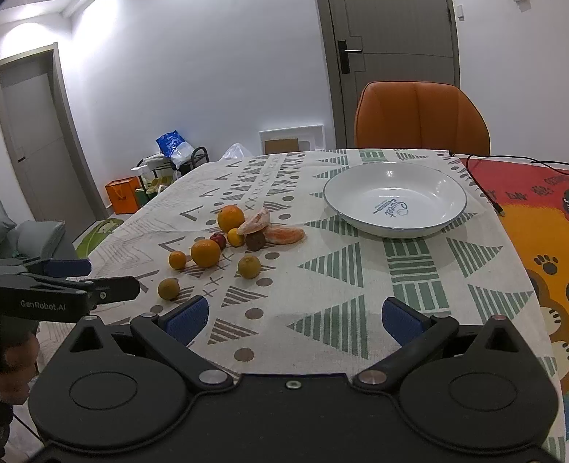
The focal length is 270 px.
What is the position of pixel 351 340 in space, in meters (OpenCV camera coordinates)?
(0.058, 0.096, 0.221)

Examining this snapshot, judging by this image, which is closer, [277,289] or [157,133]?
[277,289]

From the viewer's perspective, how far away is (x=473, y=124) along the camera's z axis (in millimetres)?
679

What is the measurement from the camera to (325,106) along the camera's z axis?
1.671 metres

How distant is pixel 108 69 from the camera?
1.731m

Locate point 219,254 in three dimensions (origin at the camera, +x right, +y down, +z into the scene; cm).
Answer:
(-8.3, 2.9, 34.0)

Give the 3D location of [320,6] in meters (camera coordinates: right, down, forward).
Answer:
(0.213, -1.427, 1.275)

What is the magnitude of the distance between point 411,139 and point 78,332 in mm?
942

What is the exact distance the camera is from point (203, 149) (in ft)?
6.525

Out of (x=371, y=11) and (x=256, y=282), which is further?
(x=371, y=11)

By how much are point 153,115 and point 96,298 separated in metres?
2.282

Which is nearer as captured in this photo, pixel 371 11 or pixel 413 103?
pixel 413 103

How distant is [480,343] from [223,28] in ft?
6.795

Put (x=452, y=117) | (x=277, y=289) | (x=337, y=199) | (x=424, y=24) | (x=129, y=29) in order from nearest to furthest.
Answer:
(x=277, y=289)
(x=337, y=199)
(x=452, y=117)
(x=424, y=24)
(x=129, y=29)

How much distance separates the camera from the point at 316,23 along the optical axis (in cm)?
135.2

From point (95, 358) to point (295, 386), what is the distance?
0.053m

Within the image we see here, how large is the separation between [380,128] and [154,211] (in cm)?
67.8

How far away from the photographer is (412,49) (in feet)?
4.258

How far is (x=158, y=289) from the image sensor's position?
0.982ft

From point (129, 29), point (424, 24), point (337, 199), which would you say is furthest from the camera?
point (129, 29)

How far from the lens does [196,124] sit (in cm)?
193.1

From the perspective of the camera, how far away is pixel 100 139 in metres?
2.172

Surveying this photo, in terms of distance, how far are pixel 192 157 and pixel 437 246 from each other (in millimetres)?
1894
